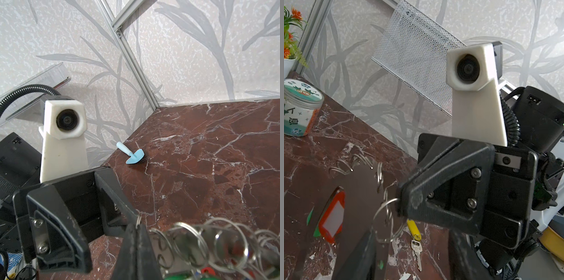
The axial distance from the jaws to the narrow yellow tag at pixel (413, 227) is 211 millimeters.
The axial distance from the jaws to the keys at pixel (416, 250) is 166 millimeters.
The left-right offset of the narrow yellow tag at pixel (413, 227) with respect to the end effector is 5 millimeters right.
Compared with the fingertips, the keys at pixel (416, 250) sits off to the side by 11 millimeters right.
